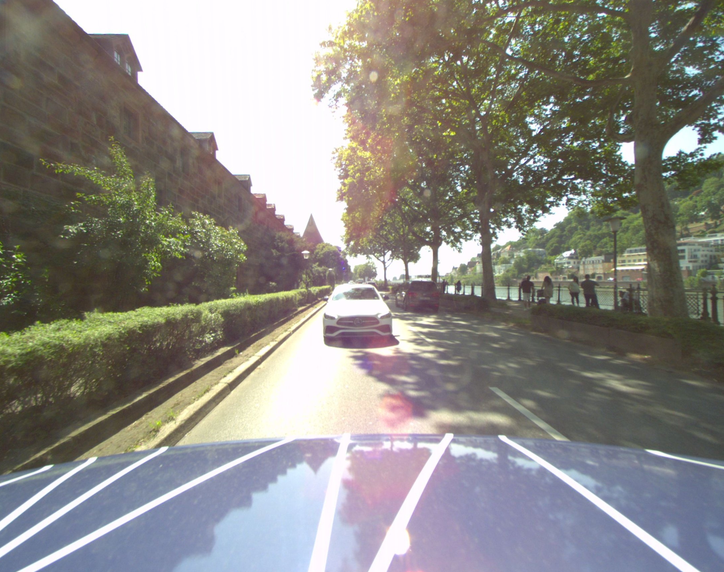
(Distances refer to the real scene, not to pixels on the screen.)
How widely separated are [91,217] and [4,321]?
4.54 metres

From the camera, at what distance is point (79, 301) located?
862cm

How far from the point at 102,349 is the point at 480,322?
12096 mm

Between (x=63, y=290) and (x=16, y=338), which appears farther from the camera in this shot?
(x=63, y=290)

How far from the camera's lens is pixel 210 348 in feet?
17.8

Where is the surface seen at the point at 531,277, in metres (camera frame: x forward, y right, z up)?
(15.45, 8.29, 0.40)

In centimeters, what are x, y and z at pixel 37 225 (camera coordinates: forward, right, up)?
(634, -722, 133)

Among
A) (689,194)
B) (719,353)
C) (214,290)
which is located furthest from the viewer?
(689,194)

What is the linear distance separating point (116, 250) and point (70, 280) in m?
1.91

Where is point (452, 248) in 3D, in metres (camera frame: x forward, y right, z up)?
(48.20, 14.01, 5.88)

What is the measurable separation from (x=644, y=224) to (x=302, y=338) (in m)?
9.75

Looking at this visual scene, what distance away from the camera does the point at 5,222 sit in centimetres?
663

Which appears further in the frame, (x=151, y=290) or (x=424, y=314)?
(x=424, y=314)

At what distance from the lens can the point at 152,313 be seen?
470 inches

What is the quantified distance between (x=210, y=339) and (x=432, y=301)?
10711 mm

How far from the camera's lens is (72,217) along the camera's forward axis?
8.38m

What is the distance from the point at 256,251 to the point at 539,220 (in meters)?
26.6

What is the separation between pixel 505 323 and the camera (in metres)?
12.0

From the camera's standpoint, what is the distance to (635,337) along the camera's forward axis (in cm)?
669

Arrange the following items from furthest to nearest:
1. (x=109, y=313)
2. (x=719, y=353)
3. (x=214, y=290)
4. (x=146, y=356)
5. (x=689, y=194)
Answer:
(x=689, y=194), (x=214, y=290), (x=109, y=313), (x=719, y=353), (x=146, y=356)

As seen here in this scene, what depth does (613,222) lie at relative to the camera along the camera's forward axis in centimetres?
1145

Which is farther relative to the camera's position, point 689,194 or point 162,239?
point 689,194

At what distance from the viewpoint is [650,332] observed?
6.40 metres
